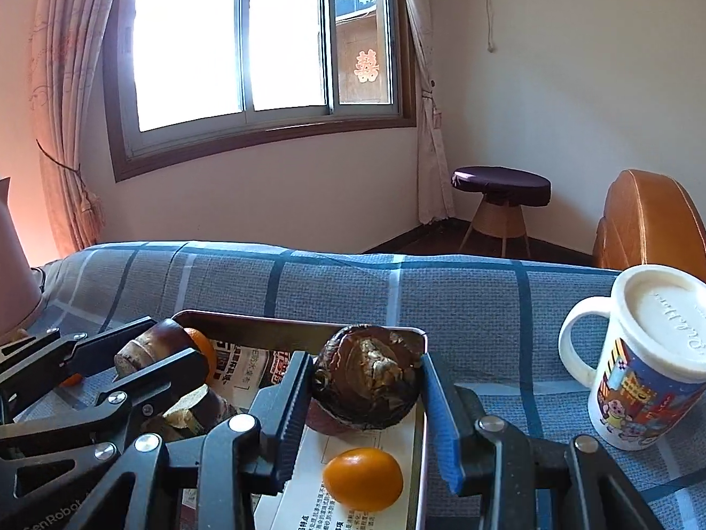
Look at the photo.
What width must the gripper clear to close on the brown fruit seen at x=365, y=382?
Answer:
About 37 mm.
